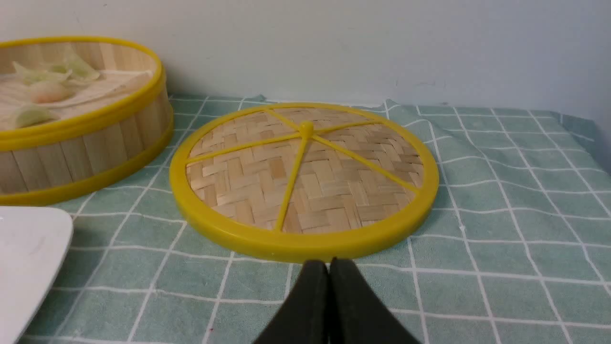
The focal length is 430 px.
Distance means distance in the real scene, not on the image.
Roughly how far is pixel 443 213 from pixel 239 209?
164 millimetres

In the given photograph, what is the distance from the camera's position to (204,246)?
12.51 inches

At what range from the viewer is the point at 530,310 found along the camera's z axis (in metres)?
0.278

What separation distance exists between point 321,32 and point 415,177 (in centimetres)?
22.8

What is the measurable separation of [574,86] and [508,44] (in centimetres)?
9.9

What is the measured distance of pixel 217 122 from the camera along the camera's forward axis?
1.442 ft

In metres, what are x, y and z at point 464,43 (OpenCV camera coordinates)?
(0.177, -0.148, 0.485)

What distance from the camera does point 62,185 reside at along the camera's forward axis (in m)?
0.357

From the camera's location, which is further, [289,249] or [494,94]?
[494,94]

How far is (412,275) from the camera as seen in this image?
0.298 metres

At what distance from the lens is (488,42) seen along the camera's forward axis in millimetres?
481

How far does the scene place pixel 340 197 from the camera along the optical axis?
0.336m

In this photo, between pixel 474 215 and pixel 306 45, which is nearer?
pixel 474 215

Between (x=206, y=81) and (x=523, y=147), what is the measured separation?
377 millimetres

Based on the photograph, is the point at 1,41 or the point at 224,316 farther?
the point at 1,41

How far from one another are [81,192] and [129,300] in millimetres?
136

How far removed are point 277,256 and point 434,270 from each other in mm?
110

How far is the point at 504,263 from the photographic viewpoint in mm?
310

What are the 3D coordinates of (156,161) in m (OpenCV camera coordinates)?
(-0.144, -0.014, 0.419)

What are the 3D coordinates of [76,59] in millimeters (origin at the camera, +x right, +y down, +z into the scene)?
(-268, -136, 508)

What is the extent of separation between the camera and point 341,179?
1.158 feet
